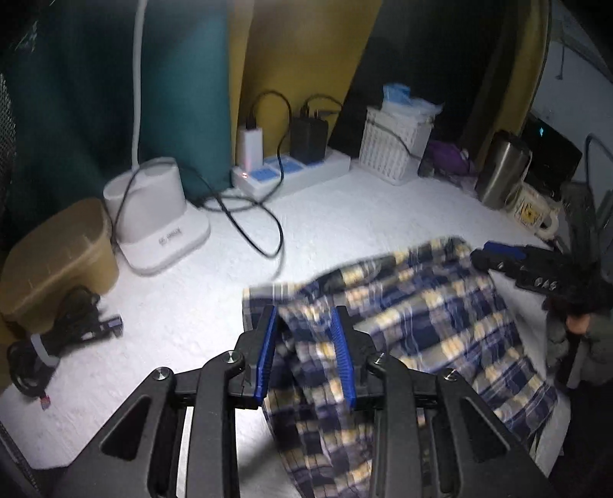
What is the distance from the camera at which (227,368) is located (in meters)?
0.07

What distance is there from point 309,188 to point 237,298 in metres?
0.20

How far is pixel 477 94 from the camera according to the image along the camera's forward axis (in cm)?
47.0

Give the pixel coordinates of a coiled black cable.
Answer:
(58, 337)

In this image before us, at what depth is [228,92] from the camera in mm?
182

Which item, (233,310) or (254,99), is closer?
(233,310)

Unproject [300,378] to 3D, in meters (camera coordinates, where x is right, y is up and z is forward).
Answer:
(-0.006, -0.078, 0.138)

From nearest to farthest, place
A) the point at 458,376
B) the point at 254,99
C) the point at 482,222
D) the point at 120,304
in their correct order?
1. the point at 458,376
2. the point at 120,304
3. the point at 254,99
4. the point at 482,222

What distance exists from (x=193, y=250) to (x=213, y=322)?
0.291ft

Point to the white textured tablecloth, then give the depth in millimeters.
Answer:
(345, 214), 296 millimeters

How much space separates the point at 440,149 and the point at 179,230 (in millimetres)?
505

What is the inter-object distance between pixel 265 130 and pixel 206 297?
0.768ft

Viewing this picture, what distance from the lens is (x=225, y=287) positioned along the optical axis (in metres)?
0.20

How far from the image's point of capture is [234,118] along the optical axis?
0.743 ft

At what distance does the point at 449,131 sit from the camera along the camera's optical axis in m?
0.55

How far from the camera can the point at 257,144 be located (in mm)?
280

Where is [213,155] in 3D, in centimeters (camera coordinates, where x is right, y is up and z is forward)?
(-11.2, 11.8, 23.9)

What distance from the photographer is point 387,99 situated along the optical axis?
0.28 meters

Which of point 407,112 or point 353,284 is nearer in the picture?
point 353,284

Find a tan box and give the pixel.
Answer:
[50, 260]
